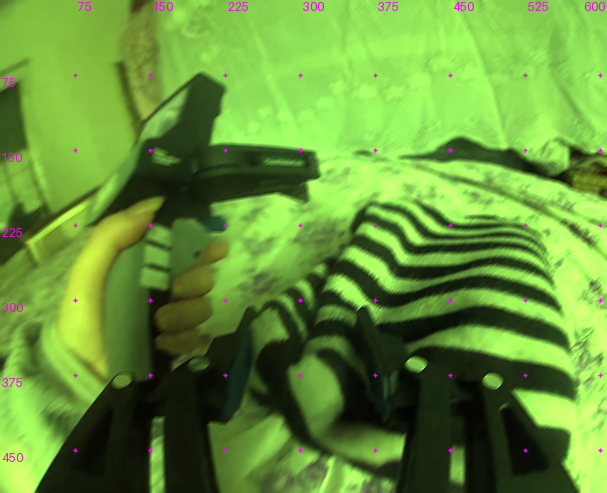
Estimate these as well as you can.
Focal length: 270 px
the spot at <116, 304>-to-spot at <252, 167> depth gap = 3.7 cm
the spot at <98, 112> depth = 104.8 cm
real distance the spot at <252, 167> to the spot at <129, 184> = 6.8 cm
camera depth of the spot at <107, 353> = 9.9 cm
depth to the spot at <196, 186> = 12.4 cm
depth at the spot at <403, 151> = 53.2 cm
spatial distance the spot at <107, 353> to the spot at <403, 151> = 59.8 cm
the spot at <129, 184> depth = 10.7 cm
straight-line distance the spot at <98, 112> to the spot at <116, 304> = 165.1 cm
